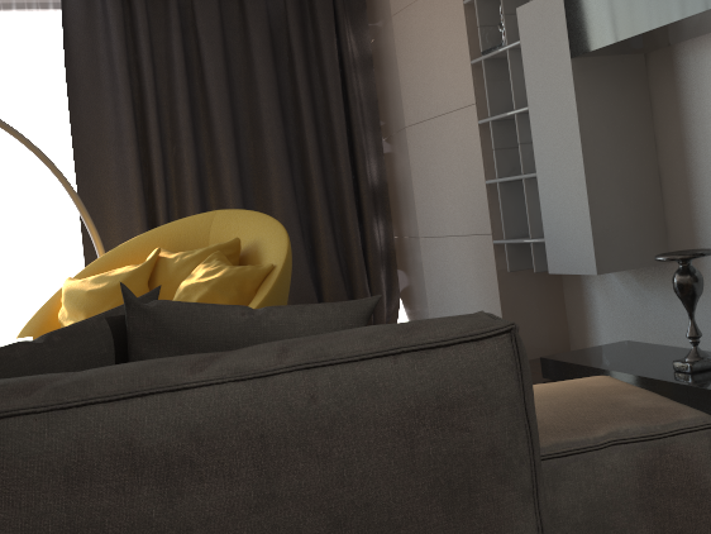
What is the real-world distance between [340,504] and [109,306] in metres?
4.16

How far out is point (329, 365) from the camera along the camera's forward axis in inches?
72.2

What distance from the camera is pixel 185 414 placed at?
180cm

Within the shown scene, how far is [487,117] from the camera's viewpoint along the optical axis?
587cm

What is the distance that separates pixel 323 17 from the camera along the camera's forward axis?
7768 millimetres

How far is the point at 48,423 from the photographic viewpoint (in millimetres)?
1784

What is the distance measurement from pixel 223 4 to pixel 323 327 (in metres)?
5.89

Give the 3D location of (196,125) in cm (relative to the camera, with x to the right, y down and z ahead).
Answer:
(-103, -94, 763)

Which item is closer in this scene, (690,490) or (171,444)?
(171,444)

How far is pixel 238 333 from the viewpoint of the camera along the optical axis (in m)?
2.10

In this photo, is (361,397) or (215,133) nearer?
(361,397)

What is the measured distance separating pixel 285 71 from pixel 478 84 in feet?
7.59

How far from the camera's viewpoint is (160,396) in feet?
5.92

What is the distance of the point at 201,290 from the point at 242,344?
3.41 metres

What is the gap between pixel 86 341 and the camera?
7.02ft

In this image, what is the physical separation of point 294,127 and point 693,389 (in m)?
4.45

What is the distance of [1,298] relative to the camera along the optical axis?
24.5 feet

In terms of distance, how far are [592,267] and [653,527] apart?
2744 millimetres

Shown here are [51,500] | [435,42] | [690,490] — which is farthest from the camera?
[435,42]

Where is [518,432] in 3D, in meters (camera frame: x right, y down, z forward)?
(0.27, 0.28, 1.86)

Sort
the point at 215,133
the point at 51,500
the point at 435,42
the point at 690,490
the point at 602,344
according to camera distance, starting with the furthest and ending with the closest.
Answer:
the point at 215,133 > the point at 435,42 > the point at 602,344 > the point at 690,490 > the point at 51,500

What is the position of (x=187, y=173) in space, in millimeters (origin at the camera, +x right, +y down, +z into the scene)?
(-1069, -610, 7513)
